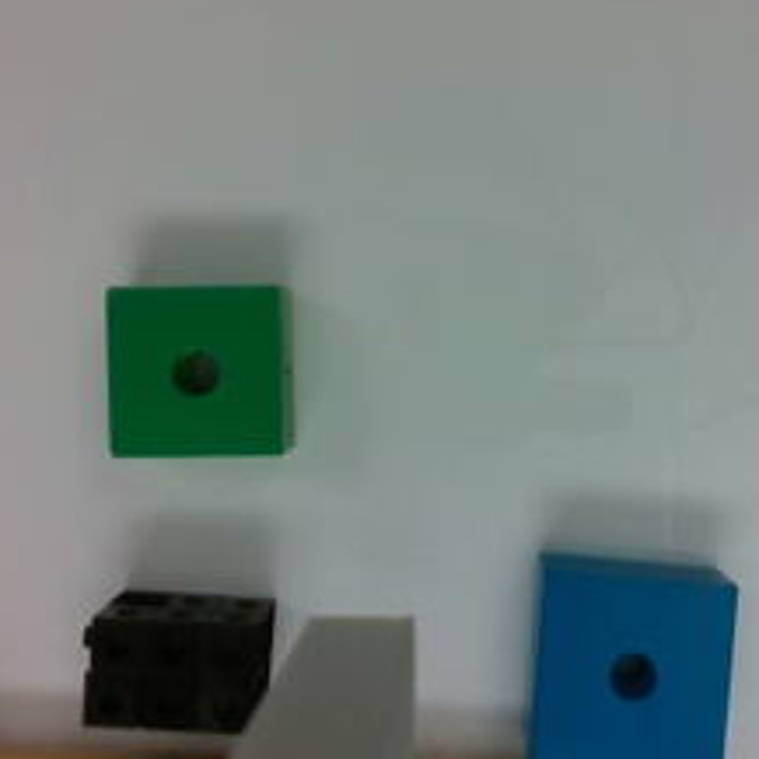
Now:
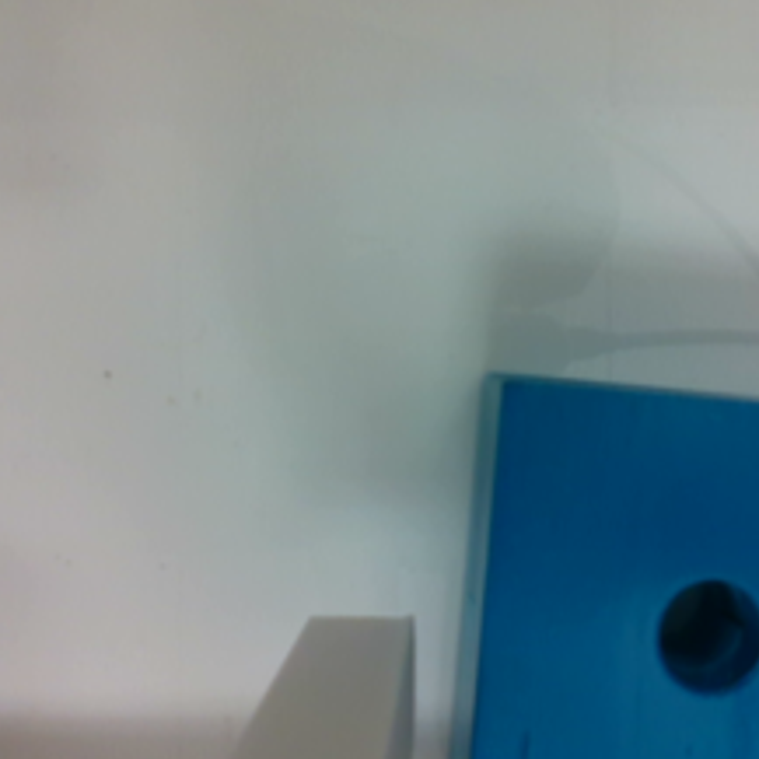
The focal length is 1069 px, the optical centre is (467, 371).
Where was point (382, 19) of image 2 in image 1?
[492, 394]
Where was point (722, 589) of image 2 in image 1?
[639, 654]
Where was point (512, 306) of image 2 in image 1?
[551, 520]
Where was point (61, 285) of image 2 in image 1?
[353, 513]
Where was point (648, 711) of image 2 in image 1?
[606, 707]
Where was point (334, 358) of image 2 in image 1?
[470, 544]
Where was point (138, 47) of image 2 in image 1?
[386, 410]
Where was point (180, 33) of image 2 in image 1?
[404, 403]
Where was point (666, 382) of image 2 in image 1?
[623, 555]
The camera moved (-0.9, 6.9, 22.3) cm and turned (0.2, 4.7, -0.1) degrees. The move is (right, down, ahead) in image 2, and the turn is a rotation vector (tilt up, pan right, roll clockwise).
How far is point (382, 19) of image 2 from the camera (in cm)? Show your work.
In image 1: (492, 394)
Lens distortion: small
Without the rotation = (492, 394) rotated by (-0.2, -4.7, 0.1) degrees = (404, 398)
Shift in y = 398 - 19 = 379 px
Pixels from centre = 398 - 371 = 27 px
Depth = (focal length * move down - pixels from centre * move ahead) / shift = (1069 * 6.9 - 27 * 22.3) / 379 = (7376.1 - 602.1) / 379 = 6774 / 379 = 17.9 cm
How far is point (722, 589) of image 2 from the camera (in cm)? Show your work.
In image 1: (639, 654)
Lens distortion: small
Without the rotation = (639, 654) rotated by (-0.2, -4.7, 0.1) degrees = (550, 655)
Shift in x = 550 - 722 = -172 px
Pixels from centre = 550 - 467 = 83 px
Depth = (focal length * move right - pixels from centre * move ahead) / shift = (1069 * (-0.9) - 83 * 22.3) / (-172) = (-962.1 - 1850.9) / (-172) = -2813 / (-172) = 16.4 cm
